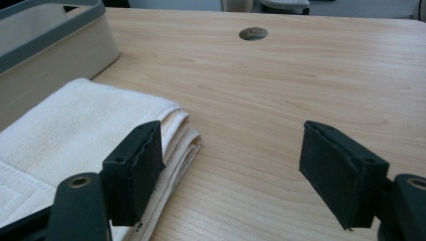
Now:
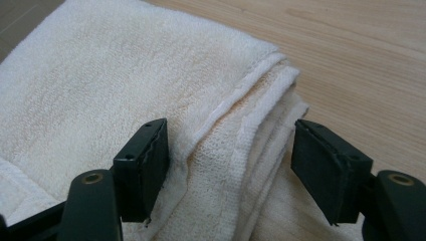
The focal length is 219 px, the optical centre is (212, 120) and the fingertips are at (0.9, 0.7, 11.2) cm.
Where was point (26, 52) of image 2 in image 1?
[39, 112]
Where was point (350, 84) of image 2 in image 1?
[228, 123]
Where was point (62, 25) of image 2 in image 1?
[63, 98]
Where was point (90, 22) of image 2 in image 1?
[80, 96]
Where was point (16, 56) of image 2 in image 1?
[32, 114]
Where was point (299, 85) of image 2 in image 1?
[202, 126]
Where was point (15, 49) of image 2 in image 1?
[31, 110]
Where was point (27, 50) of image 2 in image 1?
[40, 111]
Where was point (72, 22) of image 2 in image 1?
[69, 96]
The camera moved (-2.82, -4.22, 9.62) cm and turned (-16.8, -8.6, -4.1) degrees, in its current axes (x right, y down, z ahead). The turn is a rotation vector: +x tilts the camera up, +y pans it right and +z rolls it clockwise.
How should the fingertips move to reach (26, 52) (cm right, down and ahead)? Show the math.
In image 1: (39, 112)
Lens distortion: small
Corrected for the turn = (39, 112) rotated by (16.8, 8.6, 4.1) degrees = (82, 38)
Shift in x = 82 − 26 = 56 px
Pixels from centre = 82 − 212 = -130 px
Depth = (focal length × move right − pixels from centre × move ahead) ÷ shift = (219 × (-2.82) − (-130) × 9.62) ÷ 56 = (-617.58 − (-1250.6)) ÷ 56 = 633.02 ÷ 56 = 11.3 cm
Right of the camera = (x − centre x) × depth ÷ focal length = (26 − 212) × 11.3 ÷ 219 = -9.6 cm
Down from the camera = (y − centre y) × depth ÷ focal length = (52 − 120) × 11.3 ÷ 219 = -3.5 cm
Offset = (right, down, depth) − fingertips = (-9.6, -3.5, 11.3) − (0.9, 0.7, 11.2) = (-10.5, -4.2, 0.1) cm
Between the fingers? no
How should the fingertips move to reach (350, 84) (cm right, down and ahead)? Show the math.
In image 1: (228, 123)
Lens distortion: small
Corrected for the turn = (228, 123) rotated by (16.8, 8.6, 4.1) degrees = (265, 59)
Shift in x = 265 − 350 = -85 px
Pixels from centre = 265 − 212 = 53 px
Depth = (focal length × move right − pixels from centre × move ahead) ÷ shift = (219 × (-2.82) − 53 × 9.62) ÷ (-85) = (-617.58 − 509.86) ÷ (-85) = -1127.44 ÷ (-85) = 13.3 cm
Right of the camera = (x − centre x) × depth ÷ focal length = (350 − 212) × 13.3 ÷ 219 = 8.4 cm
Down from the camera = (y − centre y) × depth ÷ focal length = (84 − 120) × 13.3 ÷ 219 = -2.2 cm
Offset = (right, down, depth) − fingertips = (8.4, -2.2, 13.3) − (0.9, 0.7, 11.2) = (7.5, -2.9, 2.1) cm
Between the fingers? no
